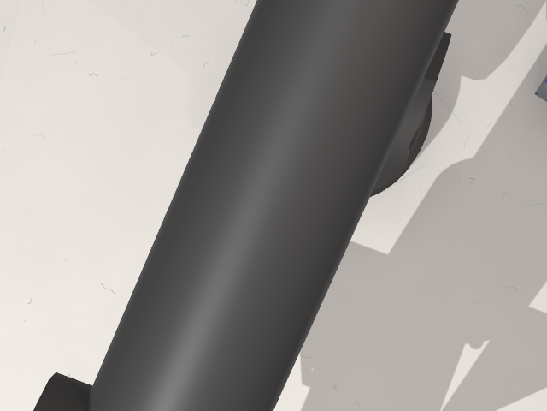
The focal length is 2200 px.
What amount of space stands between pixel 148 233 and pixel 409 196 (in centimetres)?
14.9

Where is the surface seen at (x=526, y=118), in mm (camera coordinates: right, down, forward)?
(144, -49, 1257)

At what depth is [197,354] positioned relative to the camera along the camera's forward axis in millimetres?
745

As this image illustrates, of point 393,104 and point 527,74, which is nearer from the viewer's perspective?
point 393,104

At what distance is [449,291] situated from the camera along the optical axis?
4.076 ft

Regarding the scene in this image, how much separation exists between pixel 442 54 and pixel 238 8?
18.0 cm

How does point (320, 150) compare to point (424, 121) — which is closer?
point (320, 150)

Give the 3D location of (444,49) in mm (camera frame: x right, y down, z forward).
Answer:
(87, -79, 1121)

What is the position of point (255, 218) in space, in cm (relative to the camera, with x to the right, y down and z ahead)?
(-0.6, 0.4, 73.2)

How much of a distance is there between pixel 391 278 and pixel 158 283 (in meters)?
0.502

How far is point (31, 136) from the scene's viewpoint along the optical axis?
4.089 feet

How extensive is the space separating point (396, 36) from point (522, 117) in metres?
0.549

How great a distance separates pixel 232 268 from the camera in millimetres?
736

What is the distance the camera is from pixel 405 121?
111.2 cm

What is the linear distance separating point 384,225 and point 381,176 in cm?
4.2

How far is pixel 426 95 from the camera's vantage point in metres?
1.110

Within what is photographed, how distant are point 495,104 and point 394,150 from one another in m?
0.154

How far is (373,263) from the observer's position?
4.079 ft

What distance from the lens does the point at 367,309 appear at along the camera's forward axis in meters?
1.240

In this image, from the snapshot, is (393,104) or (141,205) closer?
(393,104)

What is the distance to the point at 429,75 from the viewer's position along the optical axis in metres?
1.111
